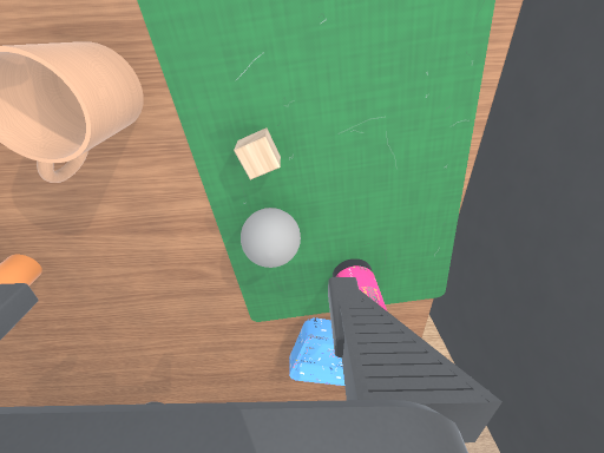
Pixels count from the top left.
(1) camera to the mug seen at x=54, y=110 longer than camera to the cylinder seen at x=19, y=269?
Solution: No.
(2) Tell me how far into the scene the ball seen at x=270, y=237 sits, measured from the camera. Tell me briefly.
Solution: 302 mm.
(3) How do the cube seen at x=257, y=153 and the spot at x=496, y=161 compare, which is closer to the camera? Tell me briefly.
Solution: The cube seen at x=257, y=153, I think.
(4) Depth-wise, the spot at x=537, y=21 or the spot at x=46, y=342: which comes first? Tell me briefly.
Solution: It's the spot at x=46, y=342.
(5) Which sits further from the lens, the spot at x=580, y=231 or the spot at x=386, y=287? Tell me briefly.
Solution: The spot at x=580, y=231 is the more distant one.
(6) For this image, determine the depth of the tray seen at x=316, y=355. Tell me briefly.
Solution: 513 mm from the camera.
(7) Camera distance of the spot at x=168, y=231? Tell me briefly.
Solution: About 364 mm from the camera.
